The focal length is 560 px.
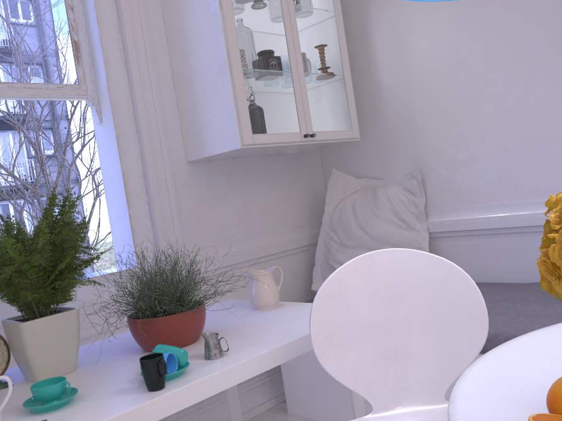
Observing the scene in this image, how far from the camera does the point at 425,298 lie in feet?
4.67

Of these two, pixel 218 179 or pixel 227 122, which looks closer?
pixel 227 122

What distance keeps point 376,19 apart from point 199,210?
1337 millimetres

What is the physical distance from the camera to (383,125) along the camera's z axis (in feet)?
9.56

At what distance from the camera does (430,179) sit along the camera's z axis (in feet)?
9.06

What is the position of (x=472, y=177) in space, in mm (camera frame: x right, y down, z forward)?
(895, -154, 2608)

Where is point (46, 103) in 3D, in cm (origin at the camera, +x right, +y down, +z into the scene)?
(-165, -75, 395)

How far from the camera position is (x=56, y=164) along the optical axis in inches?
218

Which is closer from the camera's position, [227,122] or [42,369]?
[42,369]

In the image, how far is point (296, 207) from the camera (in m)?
3.06

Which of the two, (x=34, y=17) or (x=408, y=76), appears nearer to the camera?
(x=34, y=17)

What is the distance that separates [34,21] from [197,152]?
0.85m

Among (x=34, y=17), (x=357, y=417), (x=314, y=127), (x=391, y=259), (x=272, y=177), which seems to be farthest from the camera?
(x=272, y=177)

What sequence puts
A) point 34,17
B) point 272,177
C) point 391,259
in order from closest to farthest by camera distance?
point 391,259
point 34,17
point 272,177

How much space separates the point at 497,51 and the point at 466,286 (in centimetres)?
147

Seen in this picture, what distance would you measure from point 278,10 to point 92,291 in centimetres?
146

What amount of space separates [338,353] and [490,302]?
3.23 ft

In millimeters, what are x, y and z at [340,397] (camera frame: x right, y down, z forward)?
(254, 795, 2363)

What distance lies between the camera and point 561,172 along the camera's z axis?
2.33 m

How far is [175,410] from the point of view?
1264 millimetres

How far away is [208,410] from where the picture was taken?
2.53m

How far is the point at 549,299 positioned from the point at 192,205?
5.06 ft

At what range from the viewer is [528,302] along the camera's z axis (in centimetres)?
209
